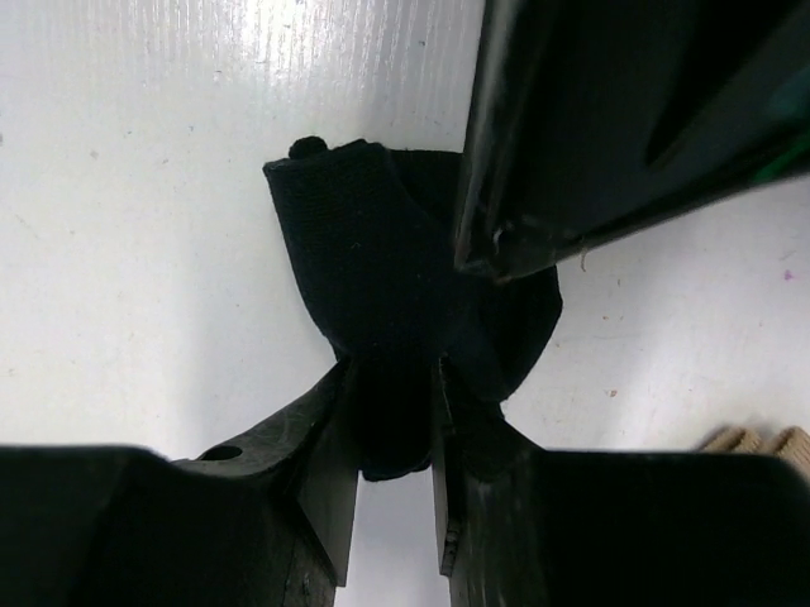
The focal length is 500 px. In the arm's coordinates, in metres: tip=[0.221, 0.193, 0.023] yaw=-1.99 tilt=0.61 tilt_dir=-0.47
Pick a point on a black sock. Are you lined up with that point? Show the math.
Black sock: at (373, 242)
Going straight down, the gripper lands at: (397, 362)
Error right in the image ~ -0.005 m
Error up in the image ~ 0.040 m
Image right, in the arm's axes = (cos(yaw), sin(yaw)) = (cos(-1.99), sin(-1.99)) = (-0.407, -0.913)
Image up, in the arm's axes = (-sin(yaw), cos(yaw)) = (0.913, -0.407)
Move = error right * image right + error up * image up = -0.005 * (-0.407, -0.913) + 0.040 * (0.913, -0.407) = (0.039, -0.012) m
New position = tip + move = (0.221, 0.193) + (0.039, -0.012) = (0.260, 0.181) m
Length of the move = sqrt(0.039**2 + (-0.012)**2) = 0.041 m
Lined up (within 0.02 m)? 0.041 >= 0.02, so no
